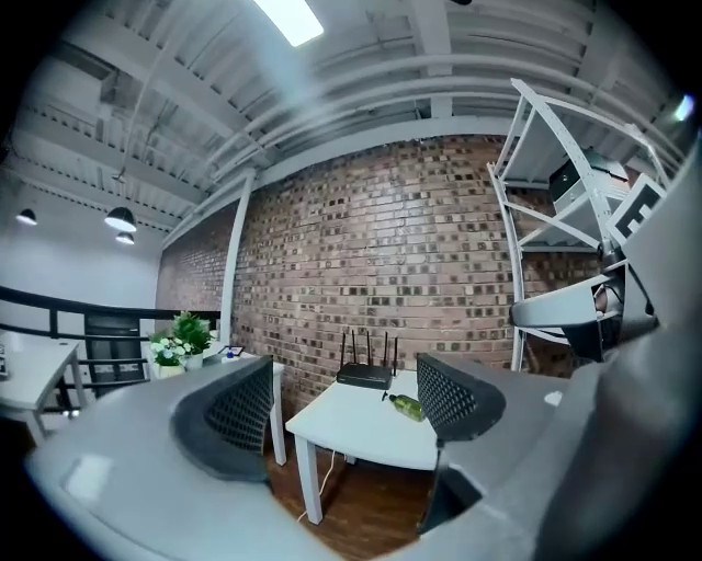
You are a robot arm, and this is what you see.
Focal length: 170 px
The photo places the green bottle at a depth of 0.46 metres.
